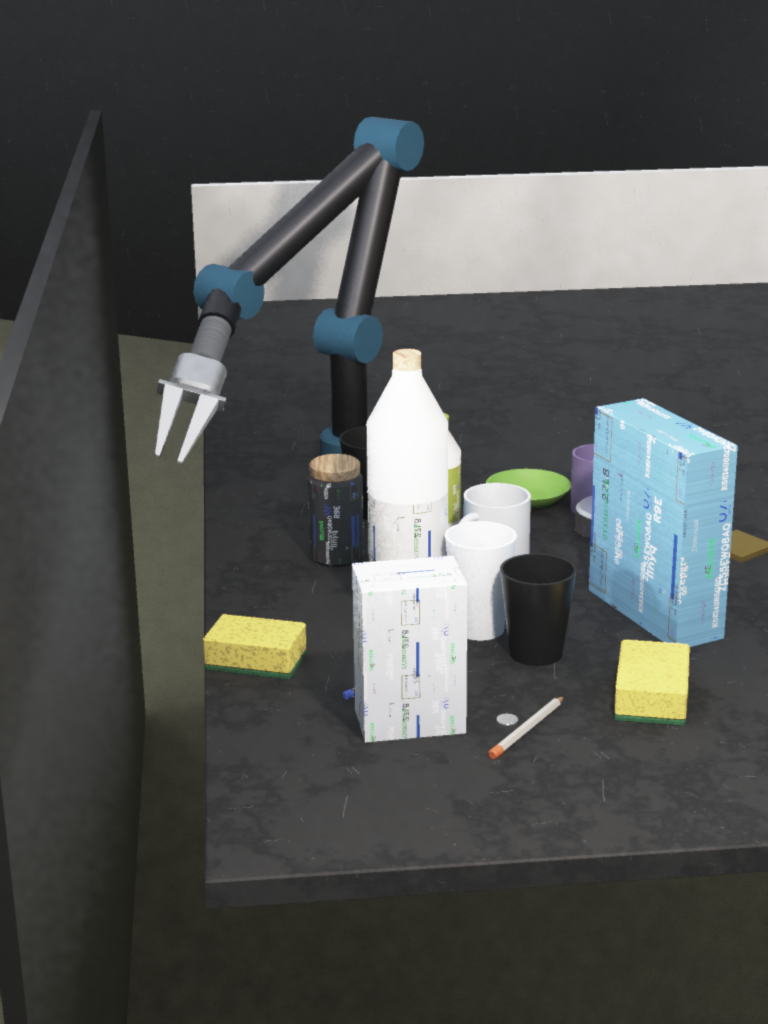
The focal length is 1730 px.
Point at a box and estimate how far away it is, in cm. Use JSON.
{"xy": [410, 648], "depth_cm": 166.6}
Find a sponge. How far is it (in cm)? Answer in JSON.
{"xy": [255, 646], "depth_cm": 181.6}
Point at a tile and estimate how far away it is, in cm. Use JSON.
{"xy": [746, 546], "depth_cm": 211.3}
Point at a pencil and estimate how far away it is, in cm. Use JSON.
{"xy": [524, 728], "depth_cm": 170.3}
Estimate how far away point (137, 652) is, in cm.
334.7
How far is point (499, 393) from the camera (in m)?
2.688
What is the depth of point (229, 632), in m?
1.841
